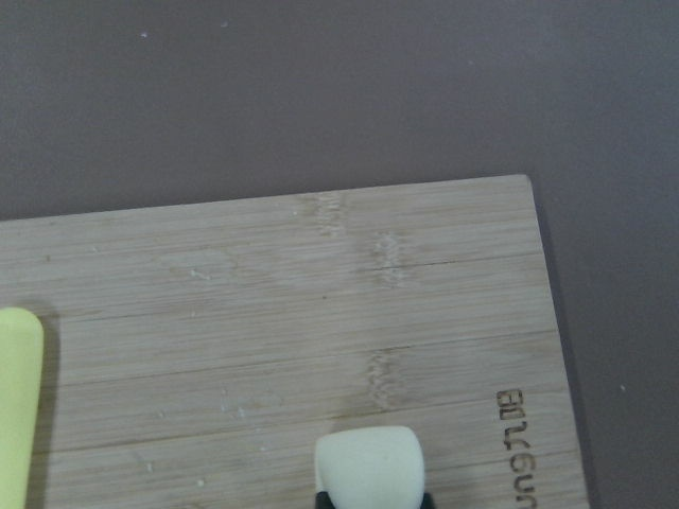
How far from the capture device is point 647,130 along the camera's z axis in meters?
0.232

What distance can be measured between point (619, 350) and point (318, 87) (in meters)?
0.176

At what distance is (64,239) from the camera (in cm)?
19.9

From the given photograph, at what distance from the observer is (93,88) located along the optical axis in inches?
8.73

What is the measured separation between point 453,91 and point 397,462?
0.542ft

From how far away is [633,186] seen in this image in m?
0.226

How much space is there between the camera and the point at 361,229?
207 mm

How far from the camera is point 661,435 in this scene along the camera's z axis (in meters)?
0.205

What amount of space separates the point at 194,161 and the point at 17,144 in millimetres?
77

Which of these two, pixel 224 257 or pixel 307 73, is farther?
pixel 307 73

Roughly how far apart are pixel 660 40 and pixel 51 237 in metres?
0.295

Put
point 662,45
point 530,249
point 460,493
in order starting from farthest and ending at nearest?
point 662,45 > point 530,249 > point 460,493

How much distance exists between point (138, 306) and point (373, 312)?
94mm

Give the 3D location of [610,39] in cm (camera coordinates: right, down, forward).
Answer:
(13.2, -10.7, 24.0)

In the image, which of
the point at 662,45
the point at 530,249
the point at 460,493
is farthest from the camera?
the point at 662,45

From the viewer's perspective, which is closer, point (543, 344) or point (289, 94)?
point (543, 344)

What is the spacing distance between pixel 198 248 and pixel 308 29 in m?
0.117

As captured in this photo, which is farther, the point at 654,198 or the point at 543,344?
the point at 654,198

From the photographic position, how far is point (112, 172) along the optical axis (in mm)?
213

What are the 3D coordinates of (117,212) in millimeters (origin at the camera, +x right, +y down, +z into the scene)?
(-91, -18, 203)

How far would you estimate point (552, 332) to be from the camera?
20.4cm

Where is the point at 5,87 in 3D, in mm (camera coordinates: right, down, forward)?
(-150, -76, 220)

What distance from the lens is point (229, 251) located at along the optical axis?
20.2 cm
